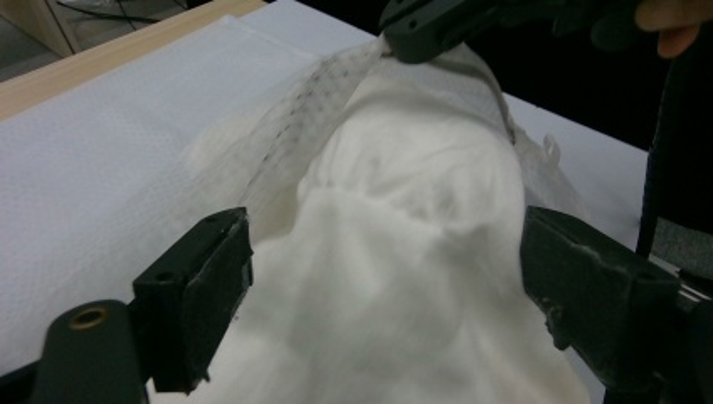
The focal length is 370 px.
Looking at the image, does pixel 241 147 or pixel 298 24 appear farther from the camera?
pixel 298 24

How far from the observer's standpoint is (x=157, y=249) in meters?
0.27

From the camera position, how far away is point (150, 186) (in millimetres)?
303

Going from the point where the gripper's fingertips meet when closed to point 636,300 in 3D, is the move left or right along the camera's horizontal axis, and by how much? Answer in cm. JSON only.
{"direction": "right", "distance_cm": 3.5}

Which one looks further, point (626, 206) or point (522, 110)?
point (522, 110)

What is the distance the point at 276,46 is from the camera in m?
0.46

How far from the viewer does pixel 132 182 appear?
30.3 centimetres

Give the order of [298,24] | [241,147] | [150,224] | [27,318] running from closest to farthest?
[27,318] → [150,224] → [241,147] → [298,24]

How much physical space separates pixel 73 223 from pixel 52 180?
5.0cm

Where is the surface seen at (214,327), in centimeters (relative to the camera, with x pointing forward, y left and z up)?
(7.8, 3.0, -2.7)

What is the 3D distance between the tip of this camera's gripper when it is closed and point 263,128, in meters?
0.27

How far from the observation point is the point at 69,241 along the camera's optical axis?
26.5cm

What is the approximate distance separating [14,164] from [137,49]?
19.3 cm

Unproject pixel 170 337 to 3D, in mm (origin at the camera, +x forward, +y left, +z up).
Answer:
(65, 34, -24)

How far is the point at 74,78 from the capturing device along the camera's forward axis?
0.38 meters

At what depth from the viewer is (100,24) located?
1689 mm

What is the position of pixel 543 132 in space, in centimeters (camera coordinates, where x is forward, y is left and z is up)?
(38.7, -20.0, 7.5)

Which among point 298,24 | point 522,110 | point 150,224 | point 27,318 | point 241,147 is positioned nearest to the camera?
point 27,318

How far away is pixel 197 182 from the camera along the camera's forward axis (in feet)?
1.02

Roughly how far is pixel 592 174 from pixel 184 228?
1.226 feet

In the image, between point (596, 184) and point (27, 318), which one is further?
point (596, 184)

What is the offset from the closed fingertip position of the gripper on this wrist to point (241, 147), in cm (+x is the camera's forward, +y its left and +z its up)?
(22.5, 11.7, 5.8)

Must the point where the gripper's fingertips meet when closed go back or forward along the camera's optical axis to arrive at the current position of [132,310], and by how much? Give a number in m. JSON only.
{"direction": "back", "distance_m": 0.048}

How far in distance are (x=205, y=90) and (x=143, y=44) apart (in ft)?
0.40

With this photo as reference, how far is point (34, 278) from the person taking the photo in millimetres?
246

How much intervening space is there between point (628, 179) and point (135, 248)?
43.9 centimetres

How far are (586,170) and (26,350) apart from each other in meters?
0.46
